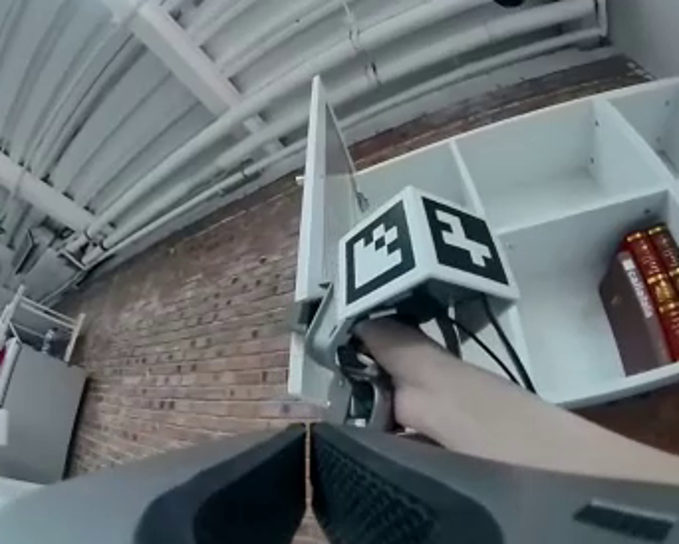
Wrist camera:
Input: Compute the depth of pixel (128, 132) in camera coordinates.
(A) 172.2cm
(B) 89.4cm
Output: (A) 172.2cm
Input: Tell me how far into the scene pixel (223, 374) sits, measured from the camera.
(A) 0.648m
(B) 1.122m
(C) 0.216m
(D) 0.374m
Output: (B) 1.122m
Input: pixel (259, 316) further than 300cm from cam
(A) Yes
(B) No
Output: (B) No
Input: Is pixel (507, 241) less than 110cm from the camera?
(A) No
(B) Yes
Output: (B) Yes
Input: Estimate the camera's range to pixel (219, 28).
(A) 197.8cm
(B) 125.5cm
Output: (B) 125.5cm
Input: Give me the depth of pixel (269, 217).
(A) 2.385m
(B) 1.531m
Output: (B) 1.531m
